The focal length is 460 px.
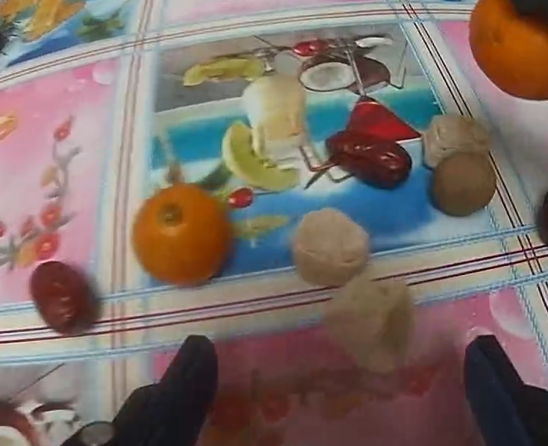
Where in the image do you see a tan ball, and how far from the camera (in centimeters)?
(463, 183), 14.6 centimeters

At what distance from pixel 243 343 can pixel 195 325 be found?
0.017 metres

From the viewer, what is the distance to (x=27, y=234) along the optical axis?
16.5cm

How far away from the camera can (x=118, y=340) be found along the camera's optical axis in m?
0.141

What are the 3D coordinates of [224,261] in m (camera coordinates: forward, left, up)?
(0.153, 0.017, -0.013)

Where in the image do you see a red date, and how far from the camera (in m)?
[62,296], 0.135 m

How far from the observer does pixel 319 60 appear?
20.4cm

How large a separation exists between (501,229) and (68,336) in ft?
0.516

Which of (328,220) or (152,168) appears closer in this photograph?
(328,220)

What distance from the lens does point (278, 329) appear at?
14.0 centimetres

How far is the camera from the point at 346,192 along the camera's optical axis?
0.542 feet

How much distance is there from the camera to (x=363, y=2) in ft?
0.759

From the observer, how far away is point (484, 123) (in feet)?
0.588

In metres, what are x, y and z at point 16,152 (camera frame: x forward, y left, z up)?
(0.189, 0.122, 0.032)

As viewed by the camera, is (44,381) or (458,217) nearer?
(44,381)

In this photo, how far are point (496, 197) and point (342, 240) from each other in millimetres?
68

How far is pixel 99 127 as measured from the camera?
0.192 metres

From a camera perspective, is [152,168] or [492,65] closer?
[492,65]

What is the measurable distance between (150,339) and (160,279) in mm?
20

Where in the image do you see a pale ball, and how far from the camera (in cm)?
(329, 247), 13.9 cm
